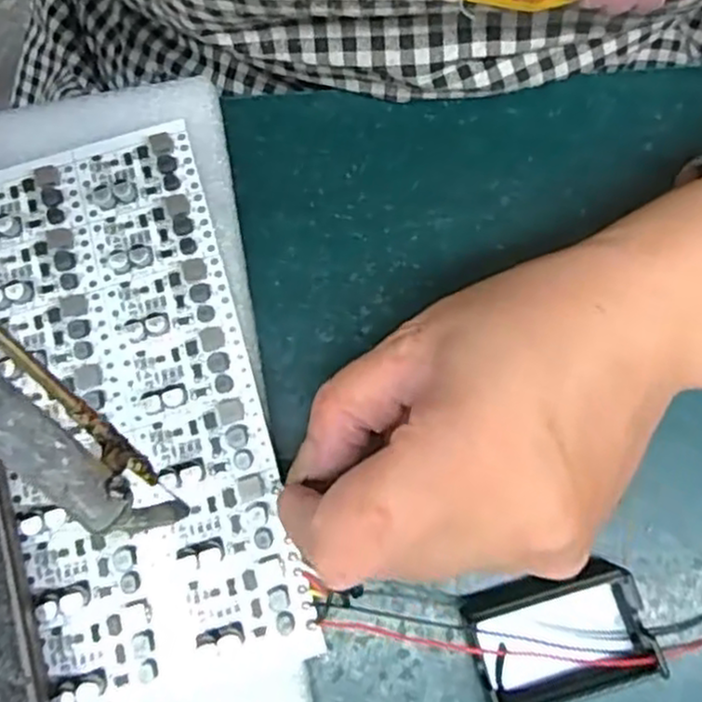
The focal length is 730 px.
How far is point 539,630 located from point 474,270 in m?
0.119

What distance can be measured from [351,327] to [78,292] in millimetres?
94

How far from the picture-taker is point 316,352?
0.852 feet

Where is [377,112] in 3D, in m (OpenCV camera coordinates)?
(0.010, -0.092, 0.268)

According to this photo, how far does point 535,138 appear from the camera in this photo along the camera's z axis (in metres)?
0.270

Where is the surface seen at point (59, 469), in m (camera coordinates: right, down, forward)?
(-0.065, 0.025, 0.167)

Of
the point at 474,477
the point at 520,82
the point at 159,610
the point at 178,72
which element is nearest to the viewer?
the point at 474,477

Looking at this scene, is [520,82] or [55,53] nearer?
[520,82]

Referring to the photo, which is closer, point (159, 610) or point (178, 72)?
point (159, 610)

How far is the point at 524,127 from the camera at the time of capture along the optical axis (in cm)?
27.0

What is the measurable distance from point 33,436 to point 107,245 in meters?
0.098

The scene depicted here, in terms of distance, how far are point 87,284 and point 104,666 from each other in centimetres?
11.2

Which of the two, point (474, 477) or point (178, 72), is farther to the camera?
point (178, 72)

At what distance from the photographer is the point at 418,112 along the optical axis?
10.56 inches

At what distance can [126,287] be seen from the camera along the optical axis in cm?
24.1

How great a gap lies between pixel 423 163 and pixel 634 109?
0.278 ft

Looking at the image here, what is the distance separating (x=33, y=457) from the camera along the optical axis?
0.163 metres

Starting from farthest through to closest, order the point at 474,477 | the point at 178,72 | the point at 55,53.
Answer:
1. the point at 55,53
2. the point at 178,72
3. the point at 474,477

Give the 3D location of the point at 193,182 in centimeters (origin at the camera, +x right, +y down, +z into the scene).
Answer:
(-5.5, -5.9, 24.5)

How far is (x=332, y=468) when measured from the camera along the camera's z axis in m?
0.221

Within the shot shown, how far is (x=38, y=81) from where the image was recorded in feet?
1.342

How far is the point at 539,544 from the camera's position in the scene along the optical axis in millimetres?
184

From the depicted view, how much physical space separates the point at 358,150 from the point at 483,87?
0.051 meters
